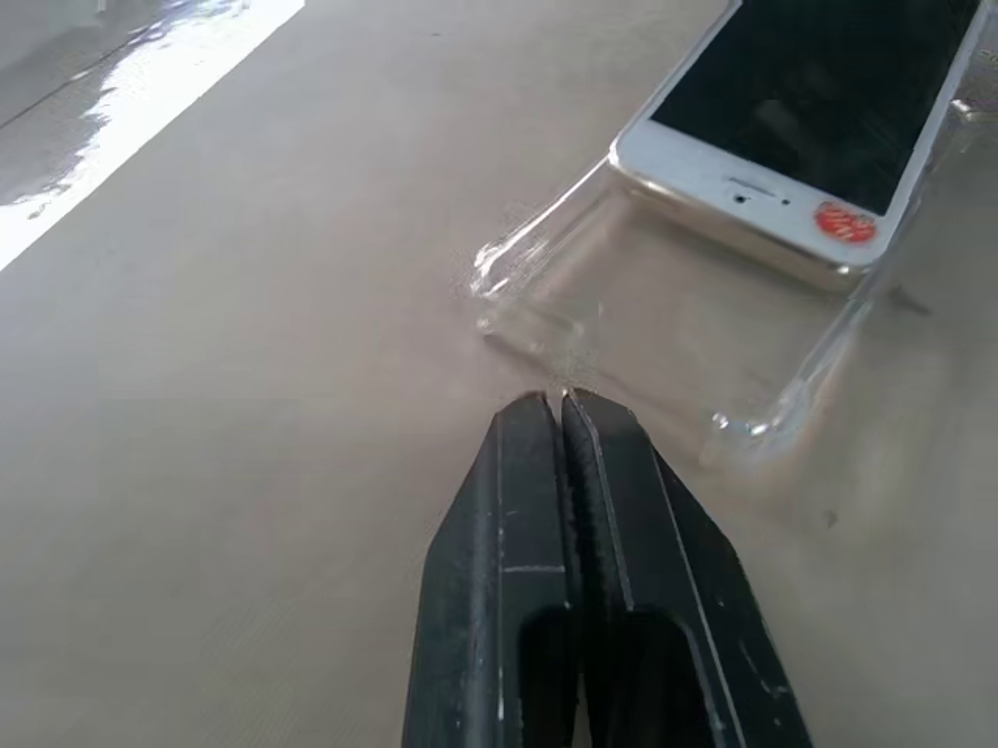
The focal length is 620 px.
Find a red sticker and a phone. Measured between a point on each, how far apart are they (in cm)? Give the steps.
Red sticker: at (850, 226), depth ~ 10.9 cm
Phone: at (785, 141), depth ~ 12.0 cm
Offset in the image plane ~ 2.1 cm
Depth offset = 12.0 - 10.9 = 1.1 cm
Total distance = sqrt(offset in the image plane**2 + depth offset**2) = sqrt(2.1**2 + 1.1**2) = 2.4 cm
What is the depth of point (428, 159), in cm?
13.8
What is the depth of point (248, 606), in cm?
8.9
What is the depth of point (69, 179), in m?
0.137
